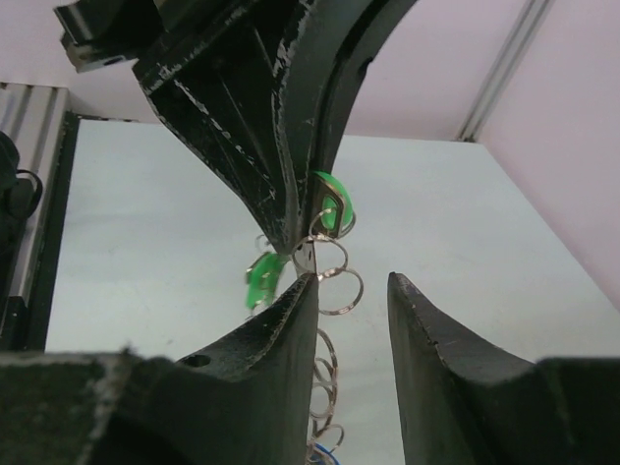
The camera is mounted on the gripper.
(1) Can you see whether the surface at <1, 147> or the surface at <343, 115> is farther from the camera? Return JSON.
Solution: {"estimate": "surface at <1, 147>"}
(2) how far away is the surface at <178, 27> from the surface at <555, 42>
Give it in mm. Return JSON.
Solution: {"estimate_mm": 760}
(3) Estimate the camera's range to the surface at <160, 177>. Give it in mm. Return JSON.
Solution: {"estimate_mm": 568}
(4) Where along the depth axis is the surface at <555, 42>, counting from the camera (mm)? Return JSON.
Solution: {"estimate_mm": 667}
